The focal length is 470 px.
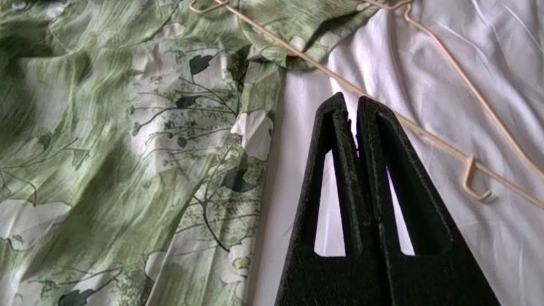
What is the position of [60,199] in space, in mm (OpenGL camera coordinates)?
(-152, -33, -356)

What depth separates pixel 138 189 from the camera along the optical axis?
1.209 feet

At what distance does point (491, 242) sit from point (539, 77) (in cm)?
18.6

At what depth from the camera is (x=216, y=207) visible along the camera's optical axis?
0.345 m

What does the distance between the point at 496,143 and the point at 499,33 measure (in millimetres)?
136

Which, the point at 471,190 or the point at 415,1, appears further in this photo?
the point at 415,1

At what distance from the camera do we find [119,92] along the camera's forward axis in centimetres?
40.3

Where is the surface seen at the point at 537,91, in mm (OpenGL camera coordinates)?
(246, 57, -409)

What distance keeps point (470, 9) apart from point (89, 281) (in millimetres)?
425

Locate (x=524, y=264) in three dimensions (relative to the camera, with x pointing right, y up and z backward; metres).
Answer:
(0.181, -0.080, -0.323)

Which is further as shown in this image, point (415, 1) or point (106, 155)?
point (415, 1)

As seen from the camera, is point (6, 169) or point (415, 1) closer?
point (6, 169)

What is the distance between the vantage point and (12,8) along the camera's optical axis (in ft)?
1.564

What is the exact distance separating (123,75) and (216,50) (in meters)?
0.083

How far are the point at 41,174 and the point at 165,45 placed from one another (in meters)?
0.148

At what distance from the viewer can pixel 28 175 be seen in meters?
0.381

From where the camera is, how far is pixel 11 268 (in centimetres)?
33.1

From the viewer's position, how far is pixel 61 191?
0.363 metres

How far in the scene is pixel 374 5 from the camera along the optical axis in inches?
18.31

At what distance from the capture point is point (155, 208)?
0.354 metres

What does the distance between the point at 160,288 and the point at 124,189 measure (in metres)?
0.087
